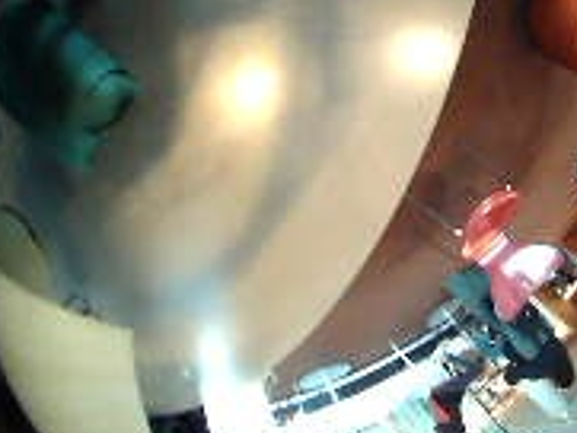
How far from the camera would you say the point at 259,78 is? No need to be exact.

3 in, roughly.

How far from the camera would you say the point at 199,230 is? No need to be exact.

4 in, roughly.

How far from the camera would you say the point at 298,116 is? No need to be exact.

4 in, roughly.

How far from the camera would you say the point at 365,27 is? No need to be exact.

3 in, roughly.

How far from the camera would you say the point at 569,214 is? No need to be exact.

96 in, roughly.

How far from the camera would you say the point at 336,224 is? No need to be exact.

5 in, roughly.

